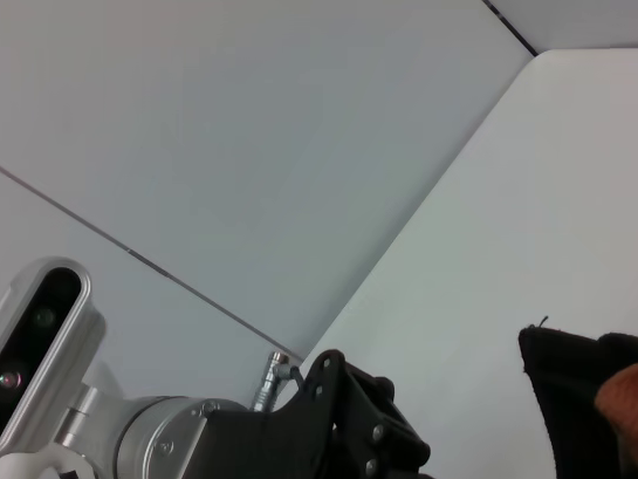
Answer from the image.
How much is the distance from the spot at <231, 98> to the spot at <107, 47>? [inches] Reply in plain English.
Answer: That's roughly 4.7 in.
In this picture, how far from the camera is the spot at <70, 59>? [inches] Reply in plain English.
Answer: Depth: 24.9 in.
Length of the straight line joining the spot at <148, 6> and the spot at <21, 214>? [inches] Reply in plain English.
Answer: Straight line: 8.7 in.
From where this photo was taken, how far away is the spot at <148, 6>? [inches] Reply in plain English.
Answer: 25.4 in.
